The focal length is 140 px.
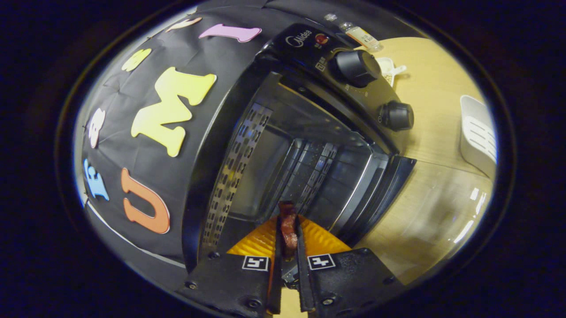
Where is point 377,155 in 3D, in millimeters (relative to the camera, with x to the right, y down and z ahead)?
(100, -8, 135)

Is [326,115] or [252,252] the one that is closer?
[252,252]

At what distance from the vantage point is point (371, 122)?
3.69 inches

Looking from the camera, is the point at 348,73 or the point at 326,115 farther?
the point at 326,115

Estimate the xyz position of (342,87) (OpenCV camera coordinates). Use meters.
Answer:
(0.035, -0.054, 0.073)

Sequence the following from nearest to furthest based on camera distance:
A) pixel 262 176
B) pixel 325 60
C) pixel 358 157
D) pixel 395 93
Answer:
pixel 325 60
pixel 395 93
pixel 358 157
pixel 262 176

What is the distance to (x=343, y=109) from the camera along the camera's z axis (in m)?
0.09

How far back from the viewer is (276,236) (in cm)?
9.5

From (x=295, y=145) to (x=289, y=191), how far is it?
0.354 ft

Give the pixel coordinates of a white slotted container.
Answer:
(477, 132)

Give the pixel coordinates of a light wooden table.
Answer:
(434, 186)

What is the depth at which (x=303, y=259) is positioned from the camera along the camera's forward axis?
6.3cm

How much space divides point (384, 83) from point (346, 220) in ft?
0.56

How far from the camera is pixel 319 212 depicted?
0.578 ft

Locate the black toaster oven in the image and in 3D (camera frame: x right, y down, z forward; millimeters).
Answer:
[309, 79], at (13, -56, 70)

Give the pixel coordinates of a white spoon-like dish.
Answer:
(389, 68)

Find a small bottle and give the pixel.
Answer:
[360,35]

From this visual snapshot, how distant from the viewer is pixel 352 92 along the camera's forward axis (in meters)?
0.08

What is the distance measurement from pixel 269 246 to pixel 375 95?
0.15 m

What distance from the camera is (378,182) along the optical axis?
12.8 cm

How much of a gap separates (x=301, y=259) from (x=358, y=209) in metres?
0.10

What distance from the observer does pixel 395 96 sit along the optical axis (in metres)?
0.10
